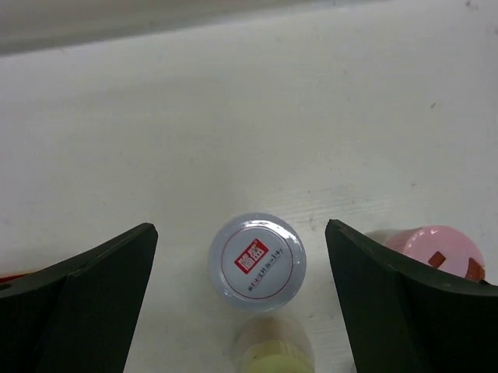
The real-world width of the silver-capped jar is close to six centimetres.
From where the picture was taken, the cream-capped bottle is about sixteen centimetres away.
